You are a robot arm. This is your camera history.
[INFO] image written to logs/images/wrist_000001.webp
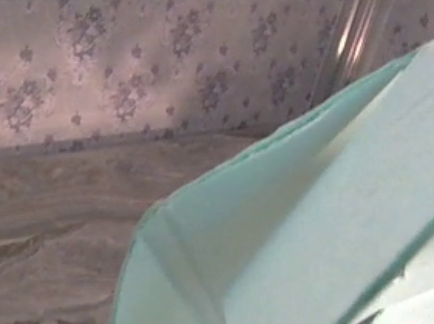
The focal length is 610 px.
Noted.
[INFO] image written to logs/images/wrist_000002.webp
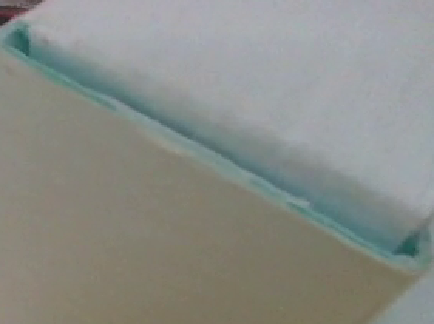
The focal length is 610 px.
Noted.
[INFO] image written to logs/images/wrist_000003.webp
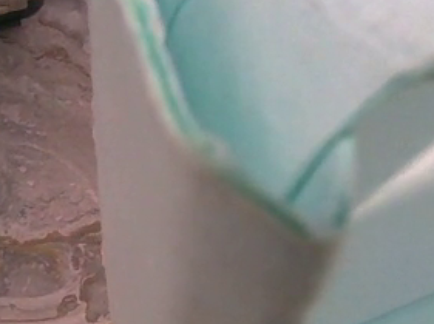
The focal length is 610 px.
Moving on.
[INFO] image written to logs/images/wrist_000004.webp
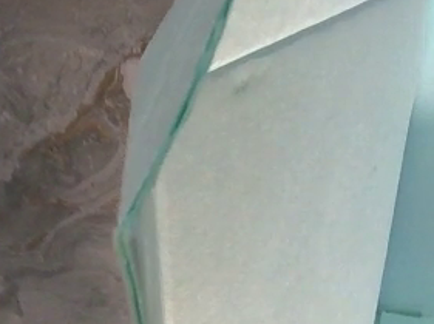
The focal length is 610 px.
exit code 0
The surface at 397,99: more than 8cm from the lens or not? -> yep
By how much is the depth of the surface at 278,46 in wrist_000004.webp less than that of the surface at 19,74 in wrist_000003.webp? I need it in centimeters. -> 15.3
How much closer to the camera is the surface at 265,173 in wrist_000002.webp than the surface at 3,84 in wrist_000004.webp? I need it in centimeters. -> 20.8
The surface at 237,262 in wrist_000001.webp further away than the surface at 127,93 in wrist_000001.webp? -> nope
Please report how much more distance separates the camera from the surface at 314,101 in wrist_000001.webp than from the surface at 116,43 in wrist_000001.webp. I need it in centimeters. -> 25.3
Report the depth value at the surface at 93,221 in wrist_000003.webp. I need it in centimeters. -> 25.3
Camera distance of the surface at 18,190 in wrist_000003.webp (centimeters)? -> 24.8
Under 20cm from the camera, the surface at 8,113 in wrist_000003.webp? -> nope
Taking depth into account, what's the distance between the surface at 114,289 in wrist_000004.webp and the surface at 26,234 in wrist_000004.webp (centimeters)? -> 4.9
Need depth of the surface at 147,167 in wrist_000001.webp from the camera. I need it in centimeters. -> 55.3
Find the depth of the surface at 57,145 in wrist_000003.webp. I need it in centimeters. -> 25.7
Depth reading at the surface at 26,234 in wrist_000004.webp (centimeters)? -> 27.5
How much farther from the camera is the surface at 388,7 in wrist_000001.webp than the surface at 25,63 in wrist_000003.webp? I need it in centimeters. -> 50.0
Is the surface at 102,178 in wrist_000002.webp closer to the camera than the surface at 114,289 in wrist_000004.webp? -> yep
